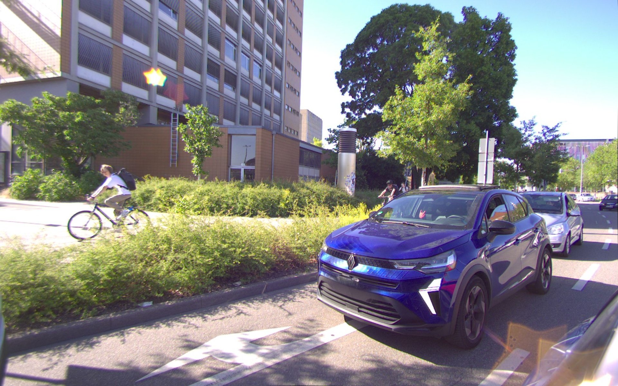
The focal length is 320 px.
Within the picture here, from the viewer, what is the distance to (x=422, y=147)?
975 centimetres

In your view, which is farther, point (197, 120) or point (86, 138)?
point (86, 138)

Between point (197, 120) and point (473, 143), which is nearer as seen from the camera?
point (197, 120)

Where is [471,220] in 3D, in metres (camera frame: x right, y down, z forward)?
(1.86, 0.34, 3.56)

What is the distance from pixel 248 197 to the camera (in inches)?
528

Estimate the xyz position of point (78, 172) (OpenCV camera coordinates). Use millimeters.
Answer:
(-14364, -1002, 20223)

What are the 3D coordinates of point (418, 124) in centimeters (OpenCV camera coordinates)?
(339, -187, 950)

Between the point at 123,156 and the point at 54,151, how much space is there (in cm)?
535

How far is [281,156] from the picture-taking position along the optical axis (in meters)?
24.1

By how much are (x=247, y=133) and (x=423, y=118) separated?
1483 centimetres

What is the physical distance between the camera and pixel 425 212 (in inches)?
171

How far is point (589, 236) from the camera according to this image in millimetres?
11519

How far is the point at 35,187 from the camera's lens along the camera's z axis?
17355 millimetres

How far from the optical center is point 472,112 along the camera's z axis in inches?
1066

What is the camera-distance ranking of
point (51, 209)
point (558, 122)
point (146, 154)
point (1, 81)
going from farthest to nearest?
point (558, 122) > point (146, 154) > point (51, 209) > point (1, 81)

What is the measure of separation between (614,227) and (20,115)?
102ft

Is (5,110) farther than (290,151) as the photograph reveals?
No

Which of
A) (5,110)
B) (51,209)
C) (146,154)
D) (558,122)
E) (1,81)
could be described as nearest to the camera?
(1,81)

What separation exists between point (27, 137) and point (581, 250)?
82.6 ft

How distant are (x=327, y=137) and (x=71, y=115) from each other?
15.0 metres

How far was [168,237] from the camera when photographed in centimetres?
472

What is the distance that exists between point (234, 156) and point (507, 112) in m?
23.2

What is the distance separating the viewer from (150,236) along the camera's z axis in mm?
4690
